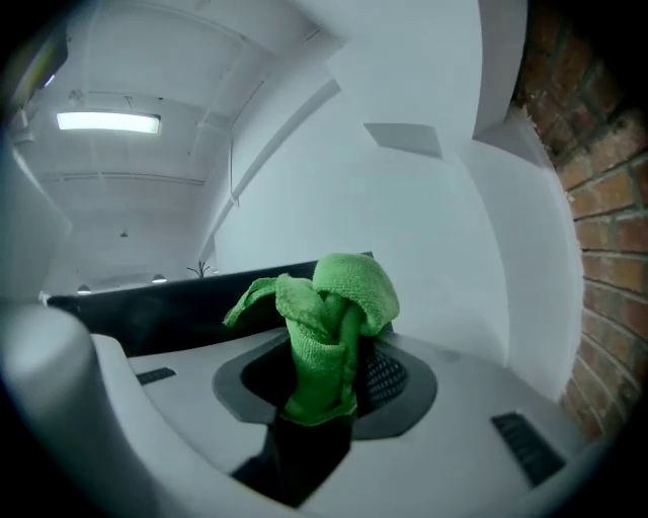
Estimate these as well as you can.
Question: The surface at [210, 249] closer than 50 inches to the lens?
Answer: no

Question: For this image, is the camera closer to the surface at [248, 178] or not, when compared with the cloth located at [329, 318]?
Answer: no

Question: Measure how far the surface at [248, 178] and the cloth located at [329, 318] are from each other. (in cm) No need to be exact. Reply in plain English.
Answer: Between the surface at [248, 178] and the cloth located at [329, 318], the distance is 140 centimetres.

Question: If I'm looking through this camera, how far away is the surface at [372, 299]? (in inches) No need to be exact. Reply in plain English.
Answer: The camera sees the surface at [372, 299] at a depth of 3 inches.

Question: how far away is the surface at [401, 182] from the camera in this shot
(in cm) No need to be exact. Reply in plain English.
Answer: The camera is separated from the surface at [401, 182] by 46 centimetres.

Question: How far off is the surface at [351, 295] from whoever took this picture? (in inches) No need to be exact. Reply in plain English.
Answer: Relative to the camera, the surface at [351, 295] sits at a depth of 3 inches.

